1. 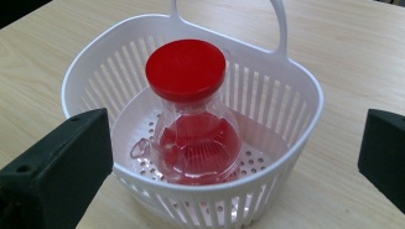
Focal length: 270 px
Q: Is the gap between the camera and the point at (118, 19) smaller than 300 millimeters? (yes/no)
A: no
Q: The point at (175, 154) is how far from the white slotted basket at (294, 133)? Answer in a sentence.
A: The point at (175, 154) lies at a distance from the white slotted basket at (294, 133) of about 85 millimeters.
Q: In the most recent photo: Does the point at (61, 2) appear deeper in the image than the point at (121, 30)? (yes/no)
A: yes
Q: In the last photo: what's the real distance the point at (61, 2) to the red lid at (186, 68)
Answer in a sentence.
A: Taking depth into account, the point at (61, 2) and the red lid at (186, 68) are 415 millimeters apart.
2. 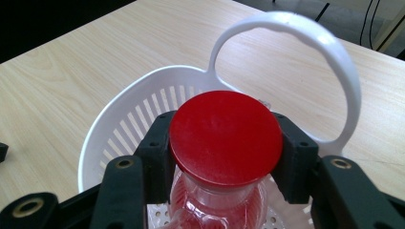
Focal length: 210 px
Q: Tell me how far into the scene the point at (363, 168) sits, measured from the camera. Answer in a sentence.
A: The distance between the lens and the point at (363, 168) is 210 millimeters.
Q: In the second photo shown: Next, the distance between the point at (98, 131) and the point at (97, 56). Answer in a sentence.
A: The distance from the point at (98, 131) to the point at (97, 56) is 246 millimeters.
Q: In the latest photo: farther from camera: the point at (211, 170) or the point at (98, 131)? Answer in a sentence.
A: Out of the point at (211, 170) and the point at (98, 131), the one further from the camera is the point at (98, 131).
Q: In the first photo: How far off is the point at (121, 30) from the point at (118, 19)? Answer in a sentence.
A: The distance of the point at (118, 19) from the point at (121, 30) is about 214 millimeters.
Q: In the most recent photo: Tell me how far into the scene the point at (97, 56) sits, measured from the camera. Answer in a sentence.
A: The distance from the camera to the point at (97, 56) is 328 millimeters.
